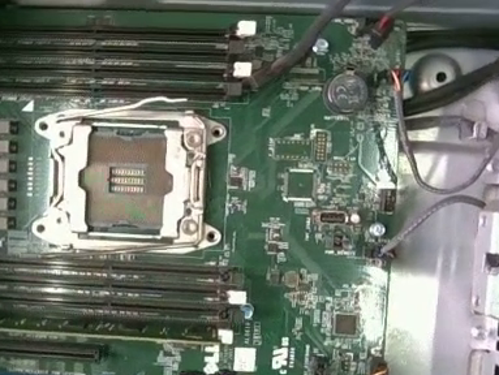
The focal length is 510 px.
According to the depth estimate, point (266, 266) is 27.9 centimeters from the camera.
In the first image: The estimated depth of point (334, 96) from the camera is 27.8 centimeters.
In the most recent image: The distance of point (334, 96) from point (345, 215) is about 6.2 centimeters.
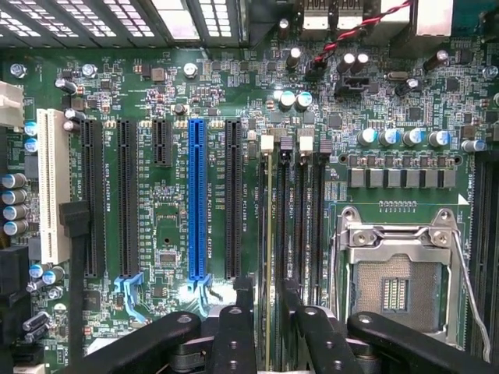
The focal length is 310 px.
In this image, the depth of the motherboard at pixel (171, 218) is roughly 18.2 centimeters.
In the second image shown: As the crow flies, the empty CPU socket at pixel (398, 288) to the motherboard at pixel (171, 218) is 14.1 centimeters.
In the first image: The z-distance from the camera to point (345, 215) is 27.0 centimeters.
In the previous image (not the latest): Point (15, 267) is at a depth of 26.9 centimeters.
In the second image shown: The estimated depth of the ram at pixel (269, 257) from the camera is 17.8 centimeters.
